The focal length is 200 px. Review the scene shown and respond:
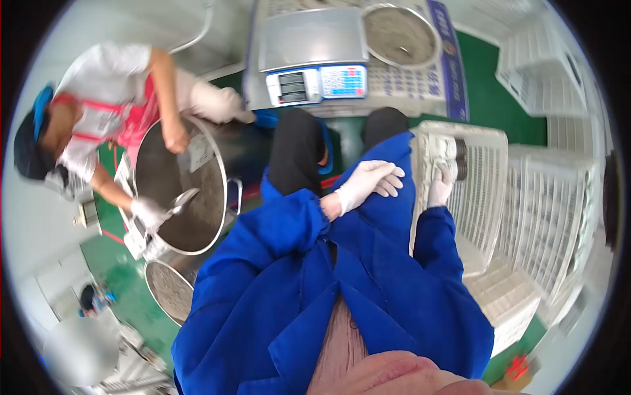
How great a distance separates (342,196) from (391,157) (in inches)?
6.06

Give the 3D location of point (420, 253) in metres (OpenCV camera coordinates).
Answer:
(0.286, 0.137, 0.461)

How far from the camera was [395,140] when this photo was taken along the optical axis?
1.404 ft

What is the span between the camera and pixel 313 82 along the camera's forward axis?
50.0 cm

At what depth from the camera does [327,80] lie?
1.615ft

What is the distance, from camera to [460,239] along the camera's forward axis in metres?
0.900

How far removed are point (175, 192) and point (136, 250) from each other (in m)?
0.439

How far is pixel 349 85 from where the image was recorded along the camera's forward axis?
494 mm

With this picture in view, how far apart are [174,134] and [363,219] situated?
1.869ft

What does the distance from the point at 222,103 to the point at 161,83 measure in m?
0.219

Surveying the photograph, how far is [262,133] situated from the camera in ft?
2.672

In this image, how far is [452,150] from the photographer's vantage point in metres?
0.808

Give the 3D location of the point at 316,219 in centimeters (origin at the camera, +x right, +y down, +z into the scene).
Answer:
(1.0, 3.5, 37.4)

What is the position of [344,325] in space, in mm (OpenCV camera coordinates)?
(43, 157, 218)

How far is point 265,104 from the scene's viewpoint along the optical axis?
1.871ft

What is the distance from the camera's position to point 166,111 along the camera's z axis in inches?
17.17

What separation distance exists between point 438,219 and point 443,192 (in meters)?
0.077

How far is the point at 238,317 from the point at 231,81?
960 mm
